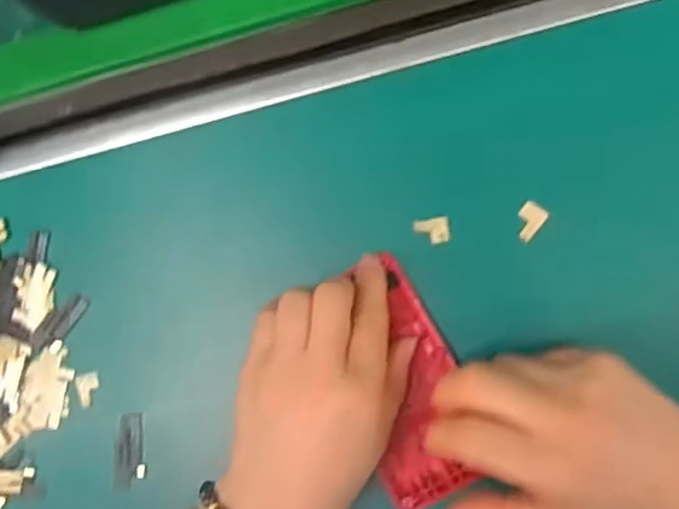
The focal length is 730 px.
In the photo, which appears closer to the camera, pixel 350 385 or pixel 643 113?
pixel 350 385

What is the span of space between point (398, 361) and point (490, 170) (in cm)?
16.0

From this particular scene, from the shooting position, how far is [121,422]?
41.1 cm

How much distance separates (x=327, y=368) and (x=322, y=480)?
50 mm

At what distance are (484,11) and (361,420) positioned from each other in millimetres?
225

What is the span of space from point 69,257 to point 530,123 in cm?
28.7

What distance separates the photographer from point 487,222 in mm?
467

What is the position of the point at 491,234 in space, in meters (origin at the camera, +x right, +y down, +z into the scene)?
(0.098, -0.013, 0.468)

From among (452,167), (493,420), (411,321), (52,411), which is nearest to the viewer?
(493,420)

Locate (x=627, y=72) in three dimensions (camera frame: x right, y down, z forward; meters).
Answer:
(0.175, -0.110, 0.438)

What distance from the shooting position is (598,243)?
46.3 centimetres

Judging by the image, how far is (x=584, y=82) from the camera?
1.457 feet

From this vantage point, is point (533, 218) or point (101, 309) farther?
point (101, 309)

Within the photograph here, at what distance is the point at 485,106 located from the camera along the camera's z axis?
452 millimetres

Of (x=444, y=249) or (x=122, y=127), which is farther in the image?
(x=444, y=249)

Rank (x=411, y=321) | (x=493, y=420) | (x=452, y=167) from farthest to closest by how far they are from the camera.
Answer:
(x=452, y=167), (x=411, y=321), (x=493, y=420)

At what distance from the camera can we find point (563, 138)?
454mm

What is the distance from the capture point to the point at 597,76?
0.442 metres

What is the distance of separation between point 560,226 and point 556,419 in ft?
0.642

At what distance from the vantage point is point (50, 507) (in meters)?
0.416

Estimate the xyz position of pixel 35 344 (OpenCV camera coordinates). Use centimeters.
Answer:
(-17.2, 5.1, 41.9)

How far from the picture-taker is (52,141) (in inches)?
16.70

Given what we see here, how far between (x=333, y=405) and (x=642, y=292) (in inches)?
9.46
